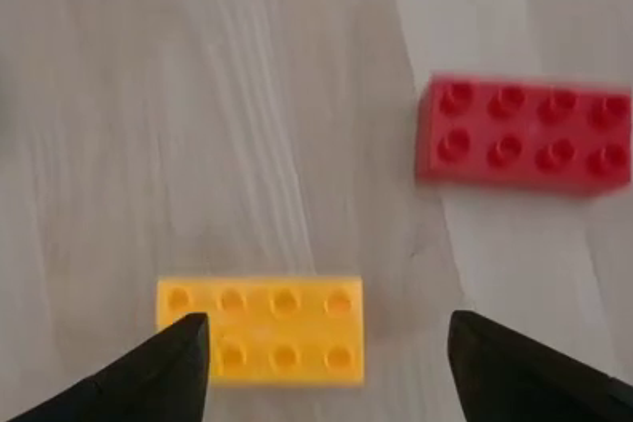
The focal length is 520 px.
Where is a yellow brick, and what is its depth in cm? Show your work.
Pixel: (262, 333)
Edge pixels: (259, 277), (259, 384)
Size in pixels = 384 - 277 = 107 px
Physical size: about 3.2 cm
Depth = focal length * physical size / size in pixels = 520 * 3.2 / 107 = 15.6 cm
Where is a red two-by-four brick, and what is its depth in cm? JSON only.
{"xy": [523, 135], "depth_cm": 16.3}
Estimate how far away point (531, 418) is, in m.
0.076
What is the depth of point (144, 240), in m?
0.179
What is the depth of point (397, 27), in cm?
18.7
